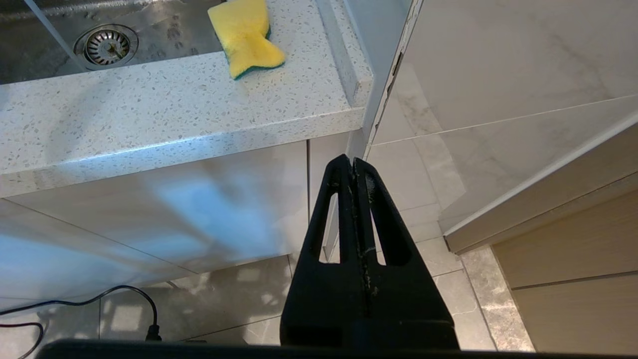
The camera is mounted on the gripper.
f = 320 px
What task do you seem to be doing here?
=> I seem to be working at a kitchen sink, perhaps about to pick up something for cleaning, though the gripper is still empty.
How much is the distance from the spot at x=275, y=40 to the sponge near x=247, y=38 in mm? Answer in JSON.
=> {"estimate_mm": 32}
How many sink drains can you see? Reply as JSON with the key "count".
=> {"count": 1}
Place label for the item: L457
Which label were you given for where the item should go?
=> The item should go to the place labelled L457.
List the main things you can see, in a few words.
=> Sink with drain, yellow sponge, speckled counter, cabinets, tiled floor, black cable, gripper
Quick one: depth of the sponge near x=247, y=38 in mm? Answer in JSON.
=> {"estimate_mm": 335}
